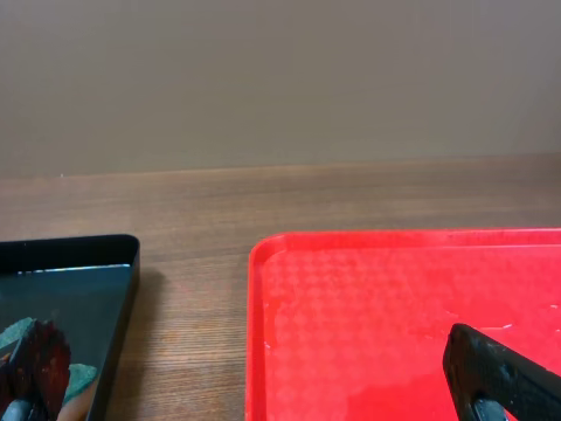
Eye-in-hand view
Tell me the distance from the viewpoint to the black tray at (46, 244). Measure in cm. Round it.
36
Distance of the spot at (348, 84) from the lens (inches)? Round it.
23
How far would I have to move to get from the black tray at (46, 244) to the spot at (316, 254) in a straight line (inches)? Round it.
11
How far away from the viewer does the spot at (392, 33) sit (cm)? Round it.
55
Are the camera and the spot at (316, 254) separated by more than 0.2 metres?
Yes
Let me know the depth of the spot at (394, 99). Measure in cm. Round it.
60
